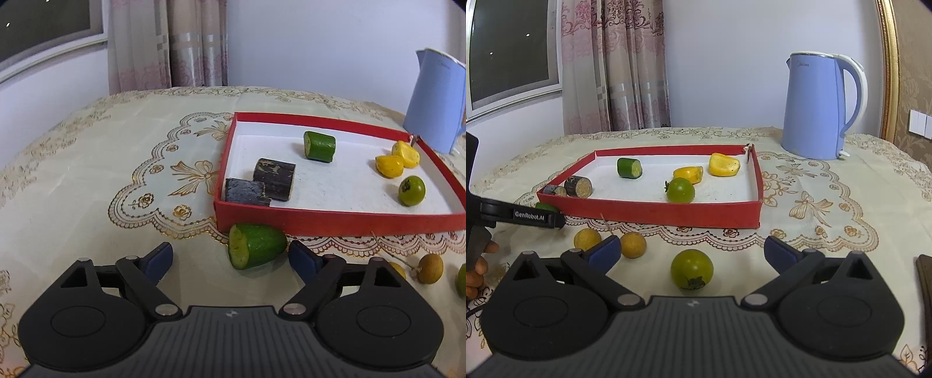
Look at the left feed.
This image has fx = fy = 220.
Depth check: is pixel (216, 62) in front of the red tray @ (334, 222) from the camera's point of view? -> No
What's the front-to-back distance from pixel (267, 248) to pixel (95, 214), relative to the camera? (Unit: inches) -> 2.0 inches
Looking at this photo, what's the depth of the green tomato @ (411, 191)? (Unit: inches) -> 6.9 inches
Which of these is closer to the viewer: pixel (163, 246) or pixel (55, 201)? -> Pixel (163, 246)
